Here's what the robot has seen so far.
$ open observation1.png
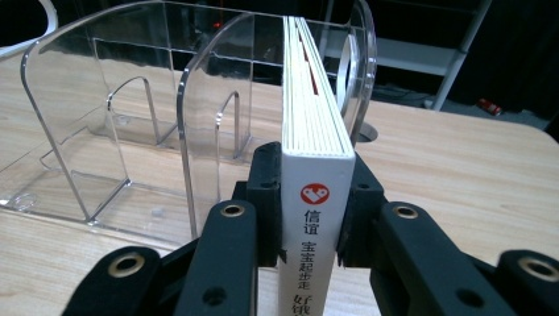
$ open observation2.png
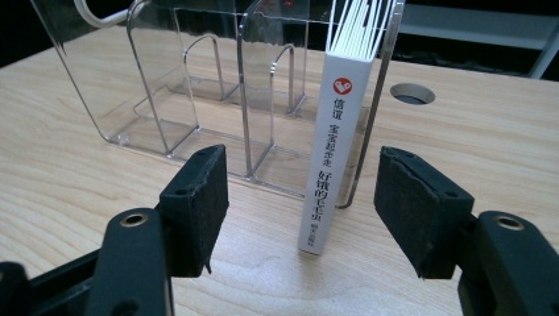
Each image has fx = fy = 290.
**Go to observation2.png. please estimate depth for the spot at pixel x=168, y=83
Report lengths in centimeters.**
Close to 23.0 centimetres.

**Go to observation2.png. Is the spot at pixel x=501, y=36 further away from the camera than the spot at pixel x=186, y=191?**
Yes.

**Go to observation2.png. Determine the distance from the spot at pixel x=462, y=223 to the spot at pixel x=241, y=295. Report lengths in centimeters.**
Around 13.4 centimetres.

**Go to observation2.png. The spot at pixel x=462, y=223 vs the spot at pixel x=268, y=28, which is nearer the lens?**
Going with the spot at pixel x=462, y=223.

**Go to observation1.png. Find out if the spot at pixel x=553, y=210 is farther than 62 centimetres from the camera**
No.

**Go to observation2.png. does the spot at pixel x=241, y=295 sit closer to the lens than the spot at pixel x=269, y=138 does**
Yes.

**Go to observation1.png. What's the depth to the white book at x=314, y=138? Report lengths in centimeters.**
7.1 centimetres, roughly.

